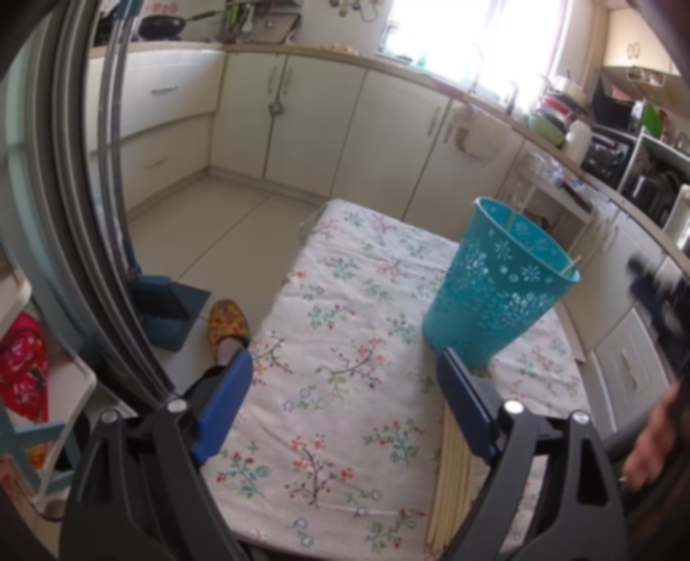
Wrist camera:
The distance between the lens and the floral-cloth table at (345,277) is 0.332m.
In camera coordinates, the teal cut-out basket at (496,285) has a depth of 0.201m.
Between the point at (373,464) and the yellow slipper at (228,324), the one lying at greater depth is the yellow slipper at (228,324).
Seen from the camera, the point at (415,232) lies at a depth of 0.472m.
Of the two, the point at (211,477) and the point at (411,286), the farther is the point at (411,286).
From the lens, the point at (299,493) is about 0.141m away.
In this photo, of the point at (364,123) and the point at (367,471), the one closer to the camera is the point at (367,471).
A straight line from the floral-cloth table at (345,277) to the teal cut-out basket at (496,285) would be 0.184m long.
